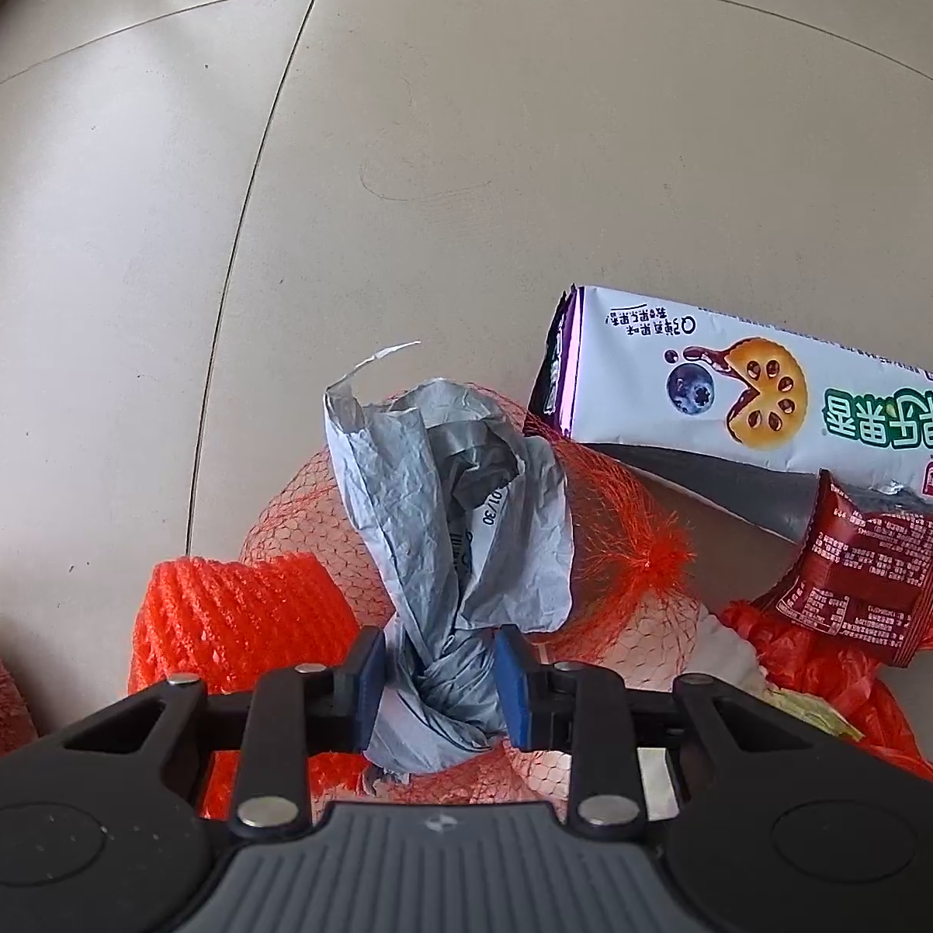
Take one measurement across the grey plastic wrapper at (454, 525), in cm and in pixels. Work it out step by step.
Real size ≈ 9.5 cm
Edge pixels: (436, 379), (482, 751)
Size in pixels = √((482 − 436)² + (751 − 379)²) = 375 px
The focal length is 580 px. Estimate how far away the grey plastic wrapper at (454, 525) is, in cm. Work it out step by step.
Depth = focal length × real size / size in pixels = 580 × 9.5 / 375 = 14.7 cm
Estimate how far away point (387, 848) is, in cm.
5.4
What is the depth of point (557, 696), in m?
0.098
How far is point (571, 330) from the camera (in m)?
0.185
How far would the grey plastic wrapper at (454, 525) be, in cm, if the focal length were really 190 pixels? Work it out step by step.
Depth = focal length × real size / size in pixels = 190 × 9.5 / 375 = 4.8 cm
